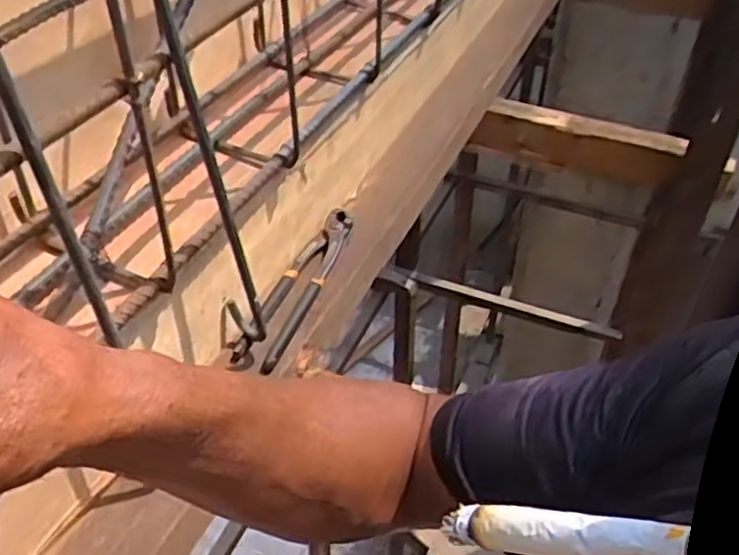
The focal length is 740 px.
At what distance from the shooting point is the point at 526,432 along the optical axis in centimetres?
36.3

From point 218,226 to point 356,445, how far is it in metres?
0.25

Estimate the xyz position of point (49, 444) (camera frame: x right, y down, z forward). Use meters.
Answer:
(-0.099, 0.052, 0.230)

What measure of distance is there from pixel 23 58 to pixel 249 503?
42.2 centimetres

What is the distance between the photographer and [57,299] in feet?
1.71

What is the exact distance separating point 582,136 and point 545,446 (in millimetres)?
840

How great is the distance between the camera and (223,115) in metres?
0.74

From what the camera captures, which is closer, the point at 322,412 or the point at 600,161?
the point at 322,412

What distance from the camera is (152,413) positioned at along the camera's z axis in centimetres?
26.6

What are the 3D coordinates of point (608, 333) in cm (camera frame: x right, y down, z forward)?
(66.4, 15.7, 206.4)

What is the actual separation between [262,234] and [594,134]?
612 millimetres

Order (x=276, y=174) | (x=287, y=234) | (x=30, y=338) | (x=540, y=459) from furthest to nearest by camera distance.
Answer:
1. (x=287, y=234)
2. (x=276, y=174)
3. (x=540, y=459)
4. (x=30, y=338)

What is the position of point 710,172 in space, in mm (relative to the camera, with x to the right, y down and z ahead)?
(480, -149, 1046)

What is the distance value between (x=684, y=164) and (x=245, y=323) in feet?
2.36

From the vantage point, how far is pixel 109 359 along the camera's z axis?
0.845 feet

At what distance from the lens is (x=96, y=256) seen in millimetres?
550

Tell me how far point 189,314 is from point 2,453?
0.39m

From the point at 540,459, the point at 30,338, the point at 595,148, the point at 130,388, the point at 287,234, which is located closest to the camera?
the point at 30,338

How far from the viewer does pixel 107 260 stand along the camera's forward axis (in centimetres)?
55.7

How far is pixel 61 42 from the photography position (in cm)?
58.5

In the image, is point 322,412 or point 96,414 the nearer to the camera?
point 96,414

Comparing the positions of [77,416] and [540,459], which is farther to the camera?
[540,459]

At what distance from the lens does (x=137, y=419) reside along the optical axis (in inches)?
10.25
